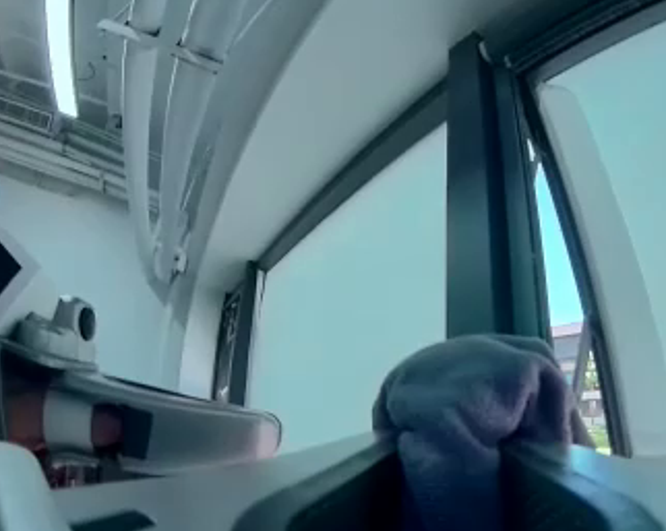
What's the length of the vector from point (280, 277) to point (373, 325)?
Options: 0.889 m | 1.385 m
0.889 m

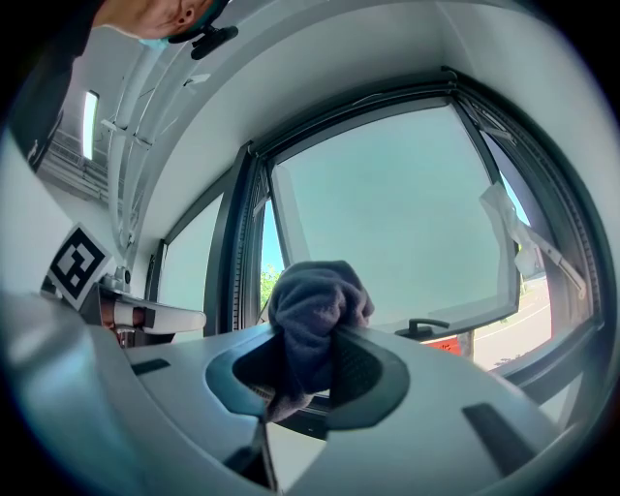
What's the length of the vector from the black handle located at (426, 327) to the cloth located at (315, 296)?
Options: 2.086 m | 4.287 m | 1.015 m | 0.494 m
0.494 m

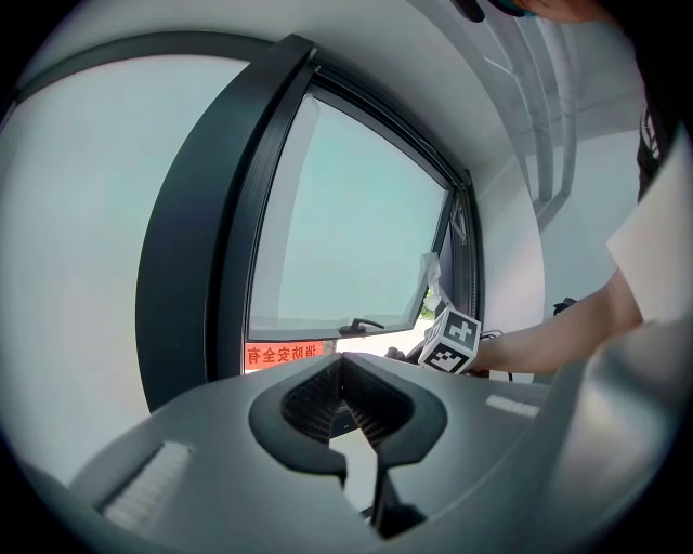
What's the length of the vector from point (321, 322) to the black sash handle located at (360, 325)?
Options: 0.168 m | 0.337 m
0.168 m

